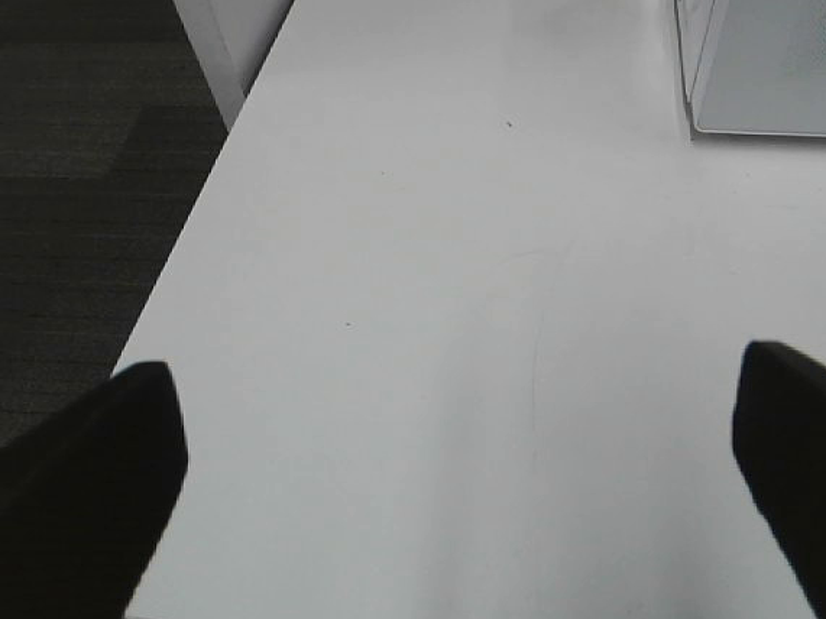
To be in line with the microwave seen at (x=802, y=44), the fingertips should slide 0.214 m to the right.
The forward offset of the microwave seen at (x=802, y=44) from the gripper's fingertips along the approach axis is 0.356 m.
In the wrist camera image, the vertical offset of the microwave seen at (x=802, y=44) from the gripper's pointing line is 0.043 m up.
